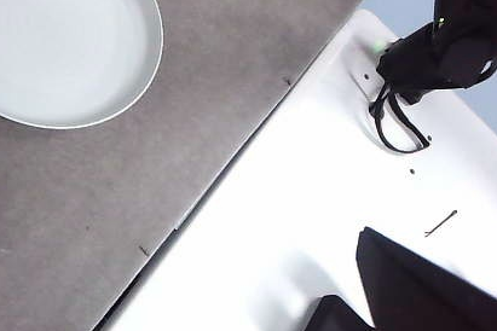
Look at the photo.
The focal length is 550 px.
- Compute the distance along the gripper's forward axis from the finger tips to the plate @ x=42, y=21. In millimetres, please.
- 329mm
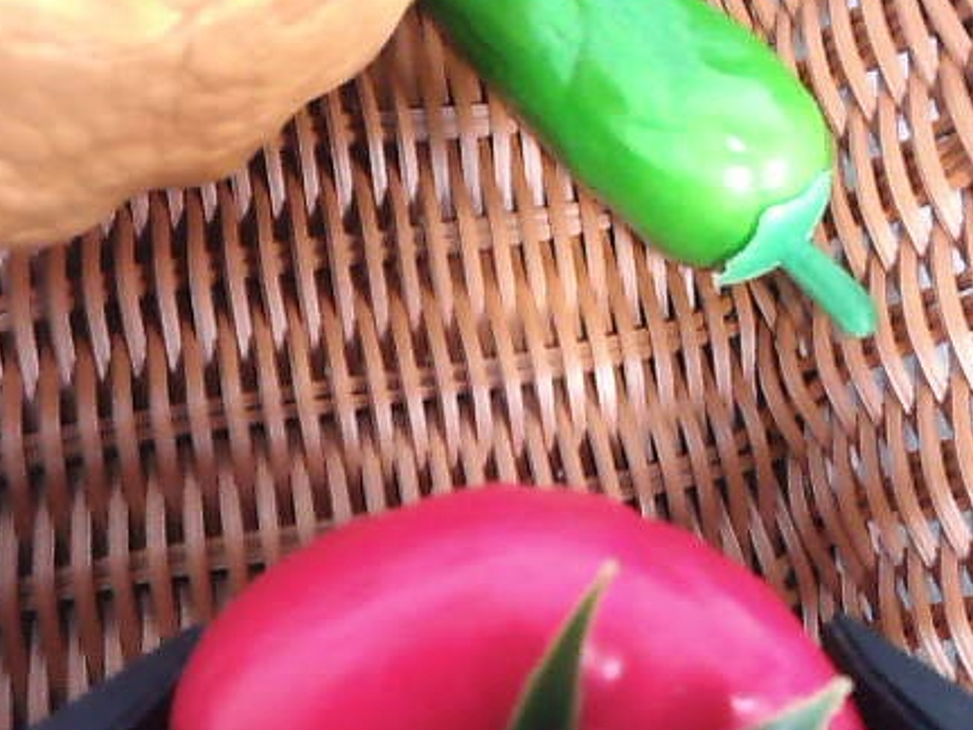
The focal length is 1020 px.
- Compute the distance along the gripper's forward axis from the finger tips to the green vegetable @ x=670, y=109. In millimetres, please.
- 44mm
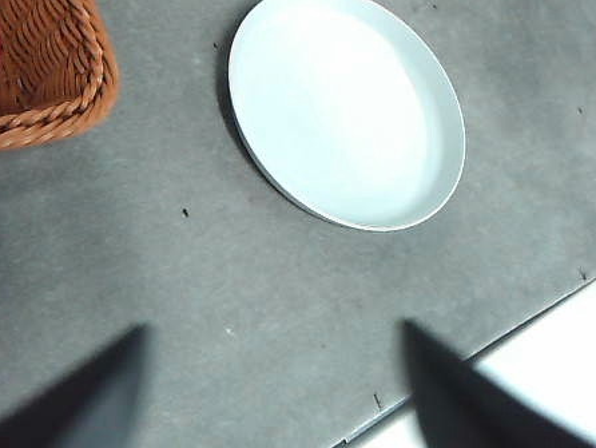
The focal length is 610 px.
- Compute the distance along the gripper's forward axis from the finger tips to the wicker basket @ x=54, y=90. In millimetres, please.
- 208mm
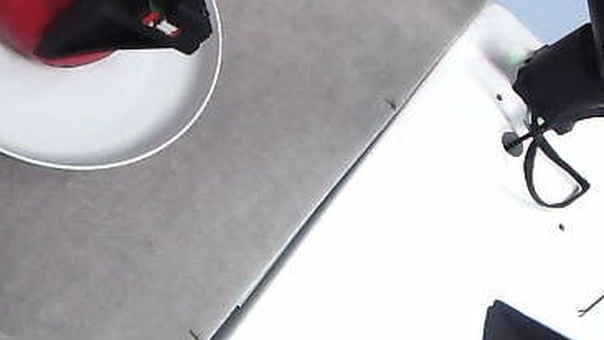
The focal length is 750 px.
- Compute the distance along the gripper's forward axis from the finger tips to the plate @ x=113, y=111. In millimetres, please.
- 305mm
